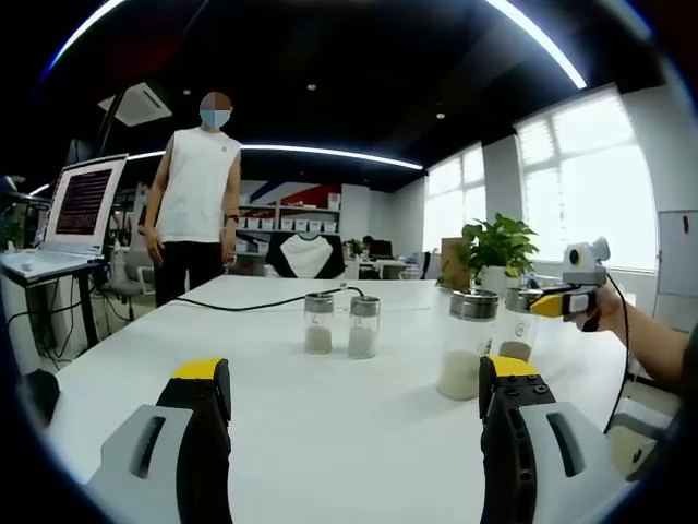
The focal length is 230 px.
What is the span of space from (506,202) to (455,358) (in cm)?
295.9

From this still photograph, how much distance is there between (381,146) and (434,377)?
13.242ft

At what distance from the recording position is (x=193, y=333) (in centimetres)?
31.8

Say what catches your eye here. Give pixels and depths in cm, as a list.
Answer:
- seasoning bottle (517, 328): 22.8 cm
- white counter (328, 408): 19.8 cm

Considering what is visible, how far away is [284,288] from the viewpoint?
2.778 feet

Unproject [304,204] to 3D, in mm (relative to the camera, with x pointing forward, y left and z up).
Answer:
(5005, 1155, 1255)

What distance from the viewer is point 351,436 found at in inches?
6.21

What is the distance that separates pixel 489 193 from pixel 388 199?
2.94 meters

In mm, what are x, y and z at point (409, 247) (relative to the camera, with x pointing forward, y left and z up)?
(4861, -1158, 279)

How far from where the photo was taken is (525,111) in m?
1.83

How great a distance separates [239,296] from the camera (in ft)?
2.09

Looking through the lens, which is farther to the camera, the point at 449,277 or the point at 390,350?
the point at 449,277

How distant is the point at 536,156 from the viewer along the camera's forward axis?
188.2 centimetres

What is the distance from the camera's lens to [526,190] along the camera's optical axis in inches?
82.74

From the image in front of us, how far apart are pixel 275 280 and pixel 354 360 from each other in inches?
32.48

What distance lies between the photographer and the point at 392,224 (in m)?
5.36

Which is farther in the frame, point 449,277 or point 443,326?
point 449,277

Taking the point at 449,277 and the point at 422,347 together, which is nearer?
the point at 422,347
